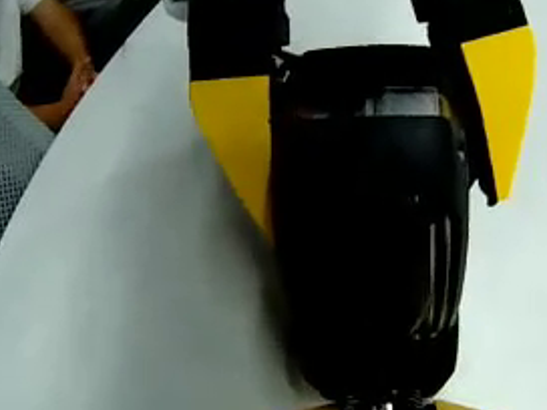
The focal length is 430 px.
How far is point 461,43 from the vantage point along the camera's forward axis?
0.091 m

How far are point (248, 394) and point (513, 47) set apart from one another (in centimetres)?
13.5

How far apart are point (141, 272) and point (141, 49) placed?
0.699 feet

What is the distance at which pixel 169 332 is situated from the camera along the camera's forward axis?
15.8 centimetres

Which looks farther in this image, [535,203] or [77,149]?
[77,149]

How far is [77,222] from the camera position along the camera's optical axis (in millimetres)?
207

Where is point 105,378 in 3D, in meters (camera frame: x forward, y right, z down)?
(0.150, -0.070, 0.067)

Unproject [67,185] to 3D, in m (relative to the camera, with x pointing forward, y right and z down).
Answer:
(0.228, -0.121, -0.010)

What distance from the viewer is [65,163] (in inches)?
9.49

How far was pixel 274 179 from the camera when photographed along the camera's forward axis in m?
0.111

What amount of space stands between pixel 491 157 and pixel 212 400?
12.0cm

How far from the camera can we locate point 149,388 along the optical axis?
145 millimetres

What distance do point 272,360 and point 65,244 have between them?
0.125 m

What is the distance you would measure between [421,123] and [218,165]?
0.456 ft

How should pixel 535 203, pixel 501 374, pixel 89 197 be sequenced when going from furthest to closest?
1. pixel 89 197
2. pixel 535 203
3. pixel 501 374

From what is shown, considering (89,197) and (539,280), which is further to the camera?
(89,197)

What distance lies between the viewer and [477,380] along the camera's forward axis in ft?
0.394

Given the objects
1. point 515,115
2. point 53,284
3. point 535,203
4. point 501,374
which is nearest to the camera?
point 515,115

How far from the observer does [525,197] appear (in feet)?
0.522

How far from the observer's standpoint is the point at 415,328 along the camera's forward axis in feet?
0.307

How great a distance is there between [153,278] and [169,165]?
6.5cm

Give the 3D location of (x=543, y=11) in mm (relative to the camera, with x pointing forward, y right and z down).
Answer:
(260, 204, -157)

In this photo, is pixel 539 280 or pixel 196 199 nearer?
pixel 539 280
